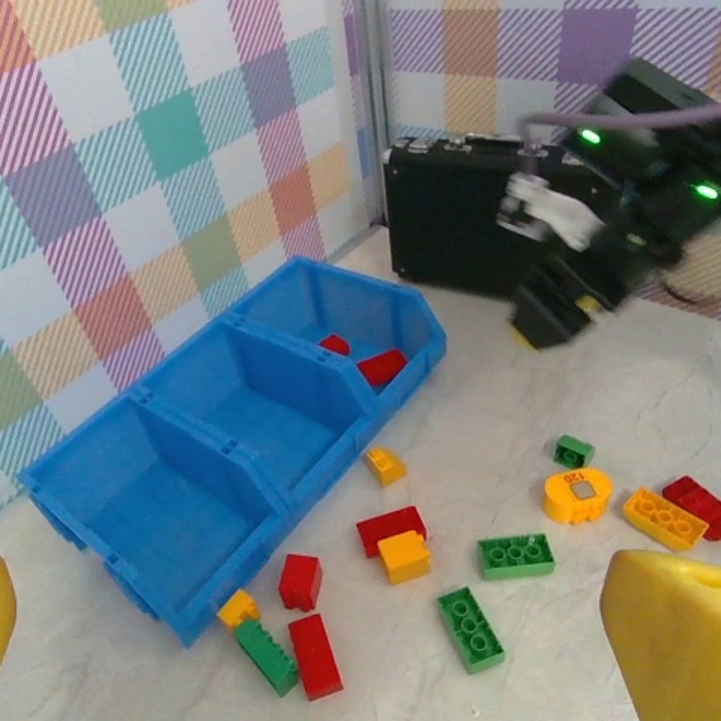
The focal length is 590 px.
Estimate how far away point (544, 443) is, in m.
0.66
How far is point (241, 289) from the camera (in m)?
0.93
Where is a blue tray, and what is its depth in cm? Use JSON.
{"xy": [235, 451], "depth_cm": 57.8}
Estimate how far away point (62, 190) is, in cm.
66.9
